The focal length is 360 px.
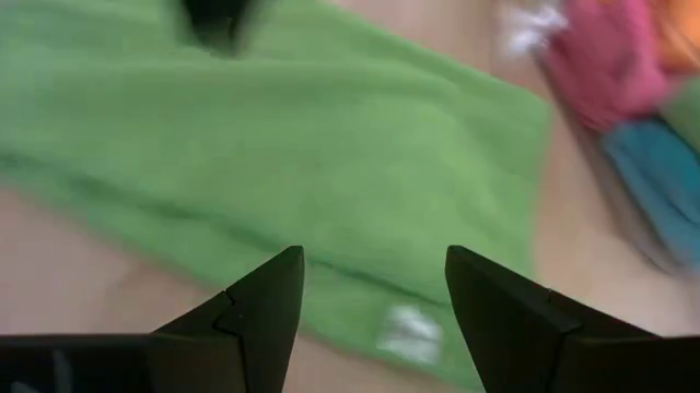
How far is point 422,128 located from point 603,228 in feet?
0.448

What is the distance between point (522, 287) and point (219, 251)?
0.116 metres

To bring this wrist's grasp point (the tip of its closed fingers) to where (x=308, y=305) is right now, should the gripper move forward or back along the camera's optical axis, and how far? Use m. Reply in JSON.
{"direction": "forward", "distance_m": 0.040}

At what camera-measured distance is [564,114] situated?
281 mm

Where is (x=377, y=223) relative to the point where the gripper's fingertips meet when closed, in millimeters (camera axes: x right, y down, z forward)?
(5, -6, 70)

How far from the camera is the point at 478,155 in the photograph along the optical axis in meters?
0.228

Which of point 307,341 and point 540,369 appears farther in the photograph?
point 307,341

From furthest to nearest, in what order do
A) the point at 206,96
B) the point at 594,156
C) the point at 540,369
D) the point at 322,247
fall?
the point at 594,156
the point at 206,96
the point at 322,247
the point at 540,369

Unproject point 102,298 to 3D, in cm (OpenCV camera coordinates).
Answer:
(-8.9, 3.7, 12.9)

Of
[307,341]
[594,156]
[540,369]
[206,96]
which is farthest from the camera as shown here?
[594,156]

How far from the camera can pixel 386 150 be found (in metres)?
0.206

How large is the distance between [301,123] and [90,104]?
0.100 m

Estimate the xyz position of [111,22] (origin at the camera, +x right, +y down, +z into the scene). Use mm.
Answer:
(-128, -96, 191)

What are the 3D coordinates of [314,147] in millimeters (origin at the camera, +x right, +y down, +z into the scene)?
(-17, -27, 190)

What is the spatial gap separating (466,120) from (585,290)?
4.95 inches

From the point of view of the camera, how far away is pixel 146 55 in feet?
0.615

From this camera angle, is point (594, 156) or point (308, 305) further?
point (594, 156)

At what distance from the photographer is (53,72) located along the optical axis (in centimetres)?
16.6

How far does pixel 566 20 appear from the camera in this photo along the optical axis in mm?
282

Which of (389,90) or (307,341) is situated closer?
(307,341)

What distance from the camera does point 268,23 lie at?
22.8cm

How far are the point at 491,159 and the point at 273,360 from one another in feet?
0.649

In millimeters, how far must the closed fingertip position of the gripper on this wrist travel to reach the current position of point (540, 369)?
53

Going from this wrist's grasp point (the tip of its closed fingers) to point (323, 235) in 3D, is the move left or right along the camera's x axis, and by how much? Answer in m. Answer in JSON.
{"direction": "left", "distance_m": 0.022}

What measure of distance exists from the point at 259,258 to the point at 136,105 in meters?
0.098

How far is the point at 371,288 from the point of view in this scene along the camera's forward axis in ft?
0.528

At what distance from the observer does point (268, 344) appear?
0.072m
